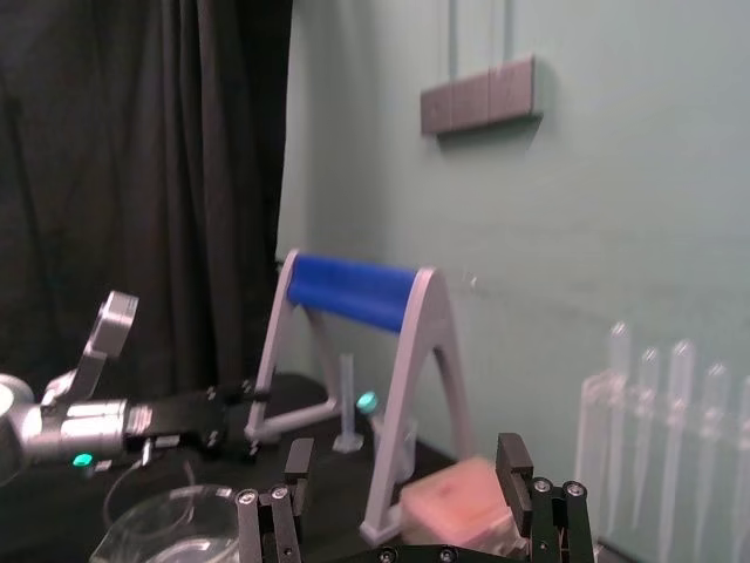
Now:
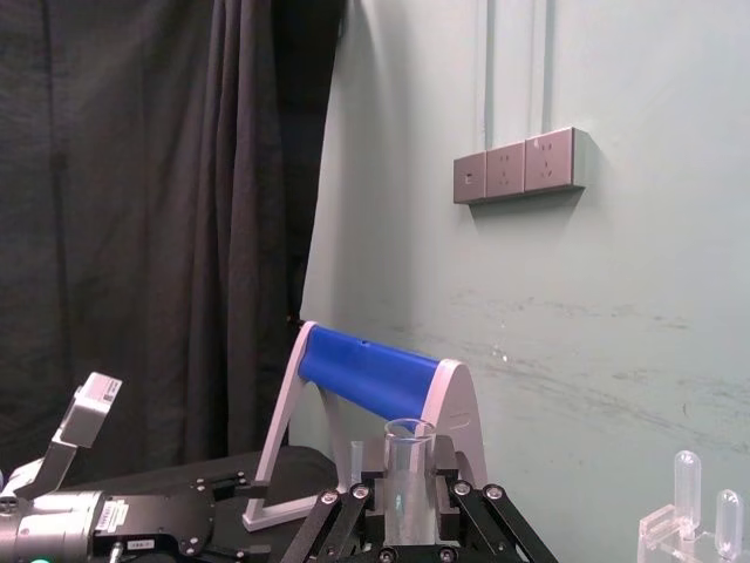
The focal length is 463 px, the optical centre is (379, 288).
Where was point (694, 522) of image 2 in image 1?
[624, 377]
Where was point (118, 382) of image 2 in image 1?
[136, 299]
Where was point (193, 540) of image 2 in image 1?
[214, 432]
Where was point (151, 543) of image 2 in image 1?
[177, 438]
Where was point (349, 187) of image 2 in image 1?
[317, 124]
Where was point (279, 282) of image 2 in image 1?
[256, 220]
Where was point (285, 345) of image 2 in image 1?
[266, 281]
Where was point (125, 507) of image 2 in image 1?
[150, 410]
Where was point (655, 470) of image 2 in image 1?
[604, 364]
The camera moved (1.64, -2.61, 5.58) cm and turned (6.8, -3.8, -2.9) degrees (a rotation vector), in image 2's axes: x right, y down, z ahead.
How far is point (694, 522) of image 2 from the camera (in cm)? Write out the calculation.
Match in image 1: (624, 377)
Lens distortion: small
With the camera's turn undone = (624, 377) rotated by (-6.8, 3.8, 2.9) degrees = (667, 455)
Parallax in y = 455 - 522 = -67 px
Pixels from centre = 455 - 288 = 167 px
Depth = (focal length * move down - pixels from centre * move ahead) / parallax = (463 * (-2.61) - 167 * 5.58) / (-67) = (-1208.43 - 931.86) / (-67) = -2140.29 / (-67) = 31.9 cm
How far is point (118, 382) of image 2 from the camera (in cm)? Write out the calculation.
Match in image 1: (136, 299)
Lens distortion: small
With the camera's turn undone = (136, 299) rotated by (-6.8, 3.8, 2.9) degrees = (171, 342)
Parallax in x = 171 - 118 = 53 px
Pixels from centre = 171 - 379 = -208 px
Depth = (focal length * move right - pixels from centre * move ahead) / parallax = (463 * 1.64 - (-208) * 5.58) / 53 = (759.32 - (-1160.64)) / 53 = 1919.96 / 53 = 36.2 cm
